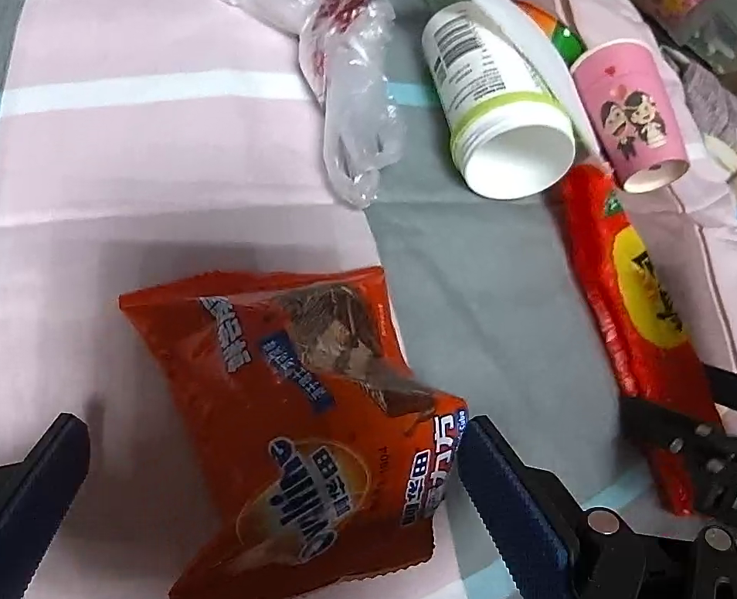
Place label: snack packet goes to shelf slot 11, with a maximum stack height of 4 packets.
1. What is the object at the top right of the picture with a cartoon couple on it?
It is a pink paper cup.
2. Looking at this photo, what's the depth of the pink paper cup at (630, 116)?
251 millimetres.
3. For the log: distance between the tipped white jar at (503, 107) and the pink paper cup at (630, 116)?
147 millimetres.
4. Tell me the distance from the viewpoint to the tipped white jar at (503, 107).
169 millimetres.
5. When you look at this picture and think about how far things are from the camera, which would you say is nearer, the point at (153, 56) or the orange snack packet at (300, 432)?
The orange snack packet at (300, 432).
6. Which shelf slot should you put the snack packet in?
I should put it in shelf slot 11.
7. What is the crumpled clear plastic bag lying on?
The pink and grey cloth.
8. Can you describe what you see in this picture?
An orange-red Ovaltine packet lies between dark gripper fingers on a pink and grey cloth, with a long red packet, a white container on its side, a pink paper cup and a clear plastic bag around it.
